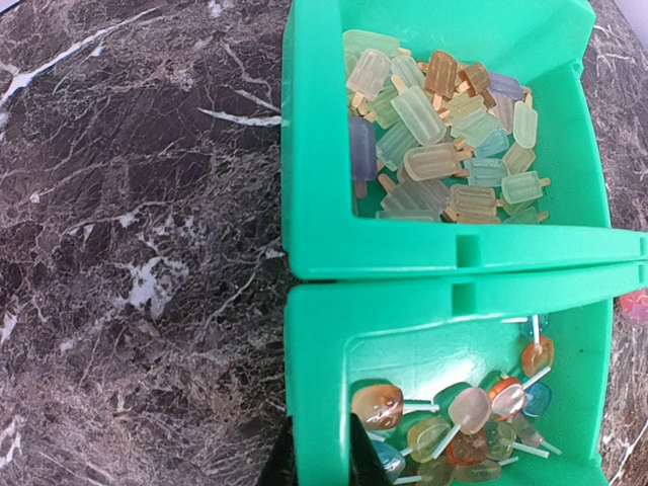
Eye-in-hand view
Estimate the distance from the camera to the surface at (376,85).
0.144 metres
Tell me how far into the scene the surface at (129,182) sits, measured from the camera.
0.157 metres
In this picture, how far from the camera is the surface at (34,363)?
0.135 metres
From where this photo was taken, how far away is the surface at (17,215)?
0.141 metres
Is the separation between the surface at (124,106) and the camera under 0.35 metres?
yes
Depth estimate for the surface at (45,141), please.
0.149 metres
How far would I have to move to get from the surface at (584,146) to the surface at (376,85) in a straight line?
0.117 metres
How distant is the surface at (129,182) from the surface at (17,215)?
0.072 metres
